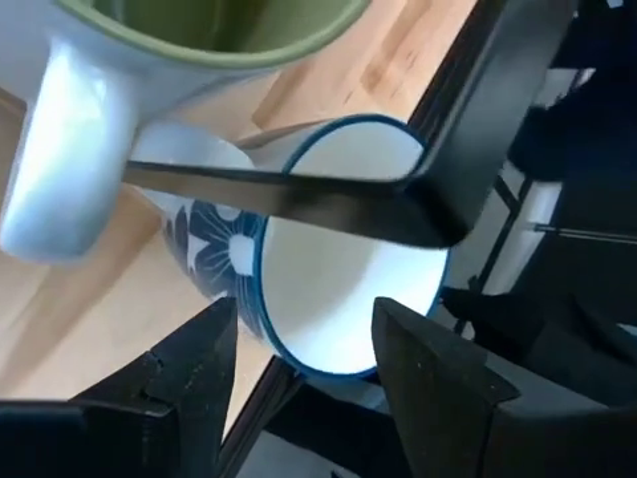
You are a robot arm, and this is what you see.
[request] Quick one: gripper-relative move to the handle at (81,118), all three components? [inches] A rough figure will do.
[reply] left by 2 in, up by 2 in and back by 1 in
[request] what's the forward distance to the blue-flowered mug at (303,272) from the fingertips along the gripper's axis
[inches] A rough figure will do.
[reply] 1 in
